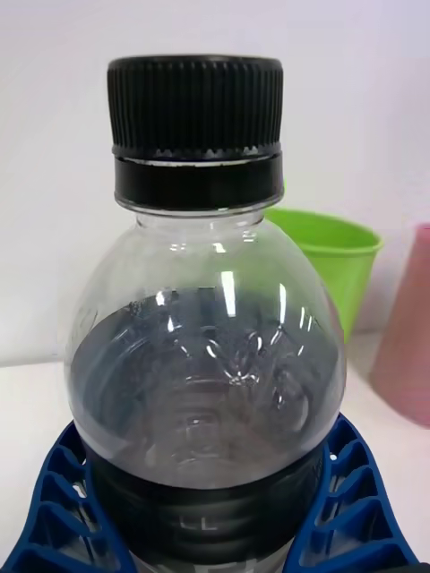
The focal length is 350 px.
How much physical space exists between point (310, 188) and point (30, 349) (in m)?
0.435

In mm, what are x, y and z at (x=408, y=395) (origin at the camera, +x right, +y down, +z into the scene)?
(240, 132, 432)

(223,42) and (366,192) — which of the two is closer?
(223,42)

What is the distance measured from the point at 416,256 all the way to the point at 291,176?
0.181 m

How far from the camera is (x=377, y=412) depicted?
1.515ft

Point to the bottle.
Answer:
(205,358)

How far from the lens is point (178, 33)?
0.359 metres

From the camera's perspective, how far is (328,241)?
43.5 cm

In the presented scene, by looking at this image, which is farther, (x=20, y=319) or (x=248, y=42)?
(x=20, y=319)

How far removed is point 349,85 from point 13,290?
483 millimetres

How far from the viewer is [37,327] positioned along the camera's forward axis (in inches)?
17.89

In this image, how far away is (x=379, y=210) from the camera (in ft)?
1.730

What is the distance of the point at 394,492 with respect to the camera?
353 millimetres

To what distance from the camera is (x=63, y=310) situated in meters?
0.455

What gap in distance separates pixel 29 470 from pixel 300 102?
1.640ft

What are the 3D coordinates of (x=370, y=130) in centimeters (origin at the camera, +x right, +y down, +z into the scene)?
(20.9, -21.1, 46.5)

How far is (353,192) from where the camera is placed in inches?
19.67
